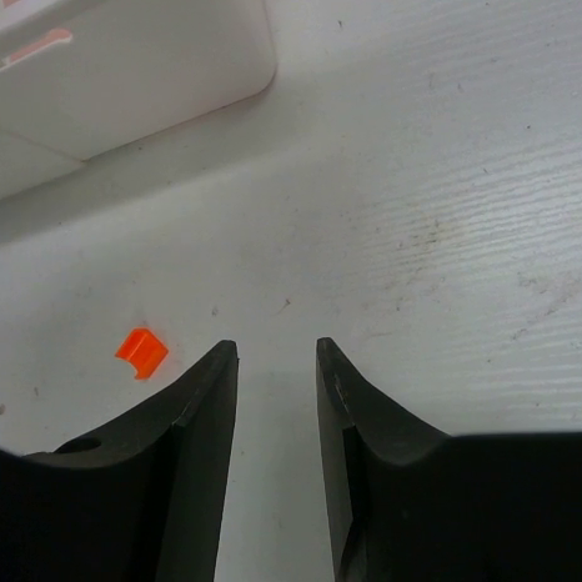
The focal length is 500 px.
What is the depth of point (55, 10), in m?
0.132
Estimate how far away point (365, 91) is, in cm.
19.8
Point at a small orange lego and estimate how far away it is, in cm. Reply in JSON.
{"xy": [143, 350], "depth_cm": 21.4}
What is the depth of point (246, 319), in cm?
20.6
